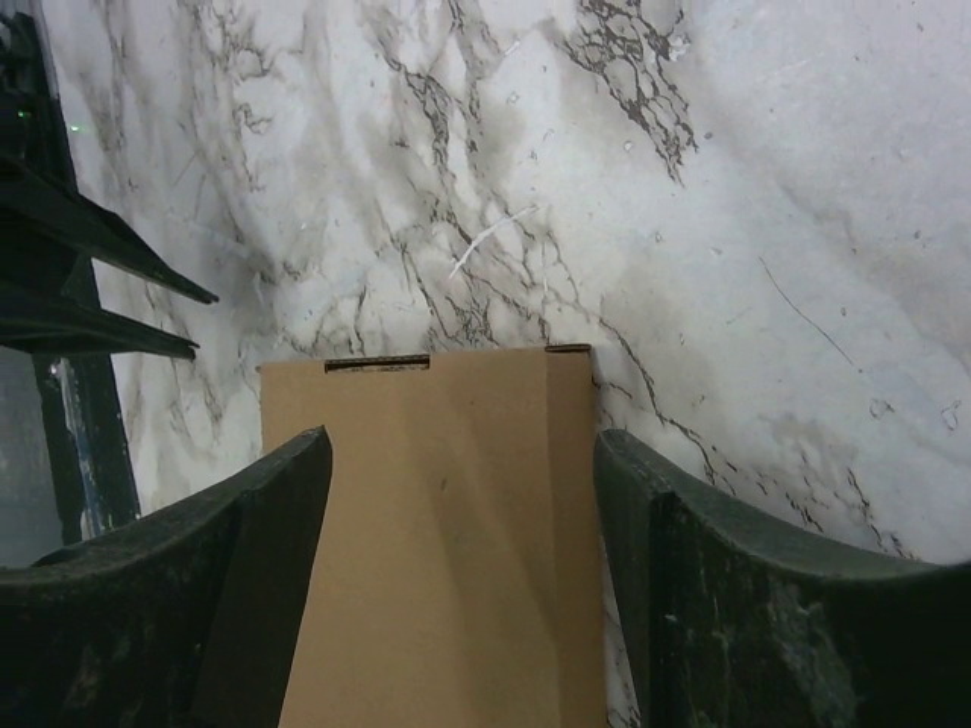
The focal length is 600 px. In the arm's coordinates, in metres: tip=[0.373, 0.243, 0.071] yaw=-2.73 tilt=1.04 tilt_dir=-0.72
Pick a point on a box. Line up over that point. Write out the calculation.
Box: at (452, 615)
Spot straight below the gripper: (510, 432)
Offset right in the image ≈ -0.023 m
Offset up in the image ≈ -0.057 m
Image right, in the arm's axes = (cos(yaw), sin(yaw)) = (cos(-2.73), sin(-2.73)) = (-0.916, -0.400)
Image up, in the arm's axes = (-sin(yaw), cos(yaw)) = (0.400, -0.916)
Move = offset right * image right + offset up * image up = -0.023 * (-0.916, -0.400) + (-0.057) * (0.400, -0.916) = (-0.002, 0.061) m
Target = tip + move = (0.373, 0.243) + (-0.002, 0.061) = (0.371, 0.304) m
Length of the move = sqrt((-0.002)^2 + 0.061^2) = 0.061 m
Lined up to begin with (within 0.02 m)? 0.061 >= 0.02, so no
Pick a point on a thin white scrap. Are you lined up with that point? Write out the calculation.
Thin white scrap: at (510, 219)
Spot straight below the gripper: (510, 432)
Offset right in the image ≈ -0.020 m
Offset up in the image ≈ 0.069 m
Image right, in the arm's axes = (cos(yaw), sin(yaw)) = (cos(-2.73), sin(-2.73)) = (-0.916, -0.400)
Image up, in the arm's axes = (-sin(yaw), cos(yaw)) = (0.400, -0.916)
Move = offset right * image right + offset up * image up = -0.020 * (-0.916, -0.400) + 0.069 * (0.400, -0.916) = (0.046, -0.055) m
Target = tip + move = (0.373, 0.243) + (0.046, -0.055) = (0.419, 0.188) m
Length of the move = sqrt(0.046^2 + (-0.055)^2) = 0.072 m
Lined up (within 0.02 m)? 0.072 >= 0.02, so no
